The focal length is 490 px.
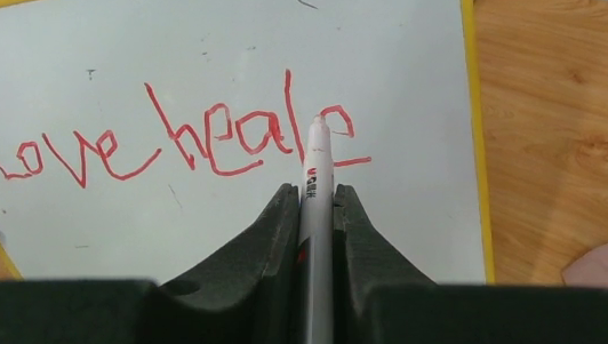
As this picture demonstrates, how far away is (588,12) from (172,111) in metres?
0.383

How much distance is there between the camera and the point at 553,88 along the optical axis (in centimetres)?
41.2

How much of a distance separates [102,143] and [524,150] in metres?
0.324

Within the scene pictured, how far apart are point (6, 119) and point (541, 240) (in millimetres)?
384

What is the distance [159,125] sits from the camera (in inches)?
11.63

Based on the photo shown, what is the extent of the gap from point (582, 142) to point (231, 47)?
302mm

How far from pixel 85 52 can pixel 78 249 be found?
156 millimetres

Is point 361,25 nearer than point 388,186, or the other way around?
point 361,25

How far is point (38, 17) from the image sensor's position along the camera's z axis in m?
0.271

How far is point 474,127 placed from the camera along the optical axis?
26.0 cm

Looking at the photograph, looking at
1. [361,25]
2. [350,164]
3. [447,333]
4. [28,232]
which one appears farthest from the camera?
[28,232]

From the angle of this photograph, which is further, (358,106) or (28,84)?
(28,84)

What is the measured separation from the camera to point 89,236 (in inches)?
14.04

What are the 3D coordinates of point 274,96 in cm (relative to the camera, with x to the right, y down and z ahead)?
(-1.6, -4.2, 27.2)

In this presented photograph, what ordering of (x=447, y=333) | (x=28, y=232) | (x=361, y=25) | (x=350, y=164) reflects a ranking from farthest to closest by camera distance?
(x=28, y=232)
(x=350, y=164)
(x=361, y=25)
(x=447, y=333)

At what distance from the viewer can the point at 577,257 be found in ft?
1.194

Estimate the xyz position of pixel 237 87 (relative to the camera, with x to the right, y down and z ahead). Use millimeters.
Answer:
(-36, -47, 272)

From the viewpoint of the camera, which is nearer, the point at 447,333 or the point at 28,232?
the point at 447,333

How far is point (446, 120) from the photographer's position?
0.856 feet

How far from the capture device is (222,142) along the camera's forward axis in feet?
0.966

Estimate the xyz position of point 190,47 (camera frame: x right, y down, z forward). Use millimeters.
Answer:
(-61, -67, 265)

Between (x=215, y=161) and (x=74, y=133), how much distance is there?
3.49 inches

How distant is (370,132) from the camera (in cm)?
27.3
